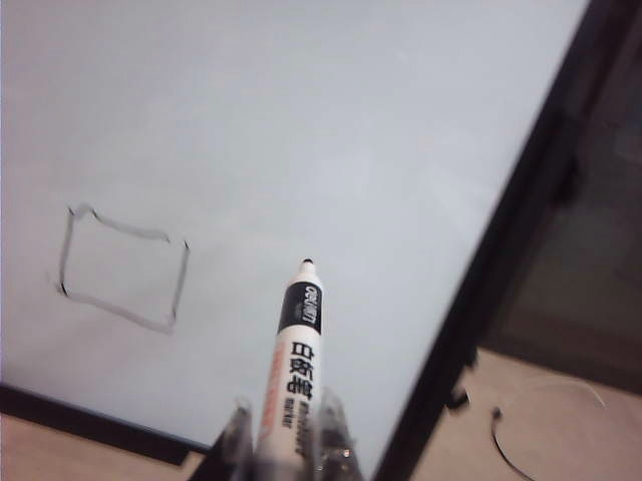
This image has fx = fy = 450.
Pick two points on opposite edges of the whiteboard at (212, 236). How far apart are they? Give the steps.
True size ~ 48.6 cm
Opposite edges: (6, 236), (478, 238)
Size in pixels = sqrt((478 - 6)**2 + (238 - 236)**2) = 472 px
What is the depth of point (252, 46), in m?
0.38
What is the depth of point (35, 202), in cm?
47.0
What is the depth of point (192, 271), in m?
0.47
